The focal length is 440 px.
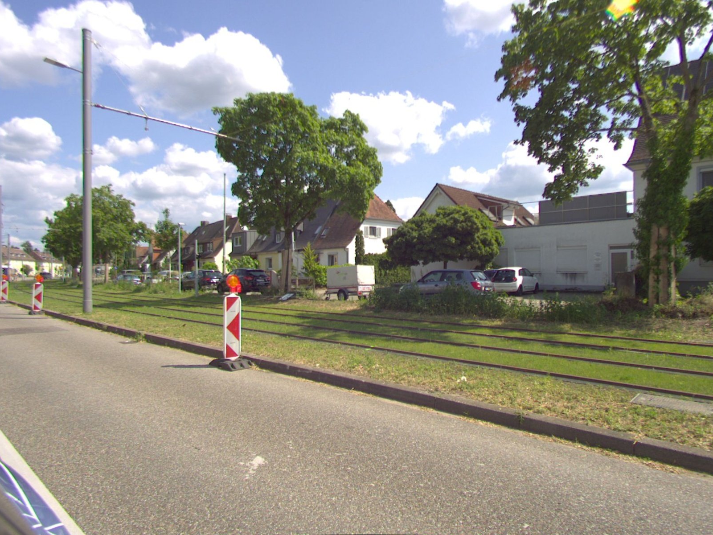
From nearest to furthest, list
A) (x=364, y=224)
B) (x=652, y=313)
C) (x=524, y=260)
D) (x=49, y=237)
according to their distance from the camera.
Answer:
(x=652, y=313), (x=524, y=260), (x=364, y=224), (x=49, y=237)

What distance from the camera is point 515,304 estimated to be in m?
13.1

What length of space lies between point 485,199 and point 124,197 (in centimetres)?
4030

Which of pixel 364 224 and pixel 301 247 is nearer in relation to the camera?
pixel 364 224

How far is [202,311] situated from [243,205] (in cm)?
1121

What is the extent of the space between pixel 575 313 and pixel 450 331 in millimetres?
4134

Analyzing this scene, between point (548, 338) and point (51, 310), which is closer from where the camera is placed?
point (548, 338)

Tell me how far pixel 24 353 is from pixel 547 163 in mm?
14512

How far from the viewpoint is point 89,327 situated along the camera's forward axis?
493 inches

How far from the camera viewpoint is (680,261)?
462 inches

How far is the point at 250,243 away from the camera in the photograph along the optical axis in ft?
179

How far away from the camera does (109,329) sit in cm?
1198

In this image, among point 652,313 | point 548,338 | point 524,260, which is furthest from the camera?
point 524,260

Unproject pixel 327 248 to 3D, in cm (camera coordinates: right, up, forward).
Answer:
(-270, 179, 4216)

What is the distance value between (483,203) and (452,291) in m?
21.3

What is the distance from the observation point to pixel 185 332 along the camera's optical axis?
10115 millimetres

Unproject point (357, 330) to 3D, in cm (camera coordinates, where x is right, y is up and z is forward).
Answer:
(2, -148, 1074)

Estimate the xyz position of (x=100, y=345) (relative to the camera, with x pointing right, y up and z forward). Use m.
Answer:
(-5.23, -1.54, 9.27)

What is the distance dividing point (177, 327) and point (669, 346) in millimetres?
10390

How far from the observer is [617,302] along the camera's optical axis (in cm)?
1220

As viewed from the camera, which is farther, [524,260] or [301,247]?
[301,247]

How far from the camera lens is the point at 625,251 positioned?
24.4 meters

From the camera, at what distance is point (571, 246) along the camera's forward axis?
2644 centimetres
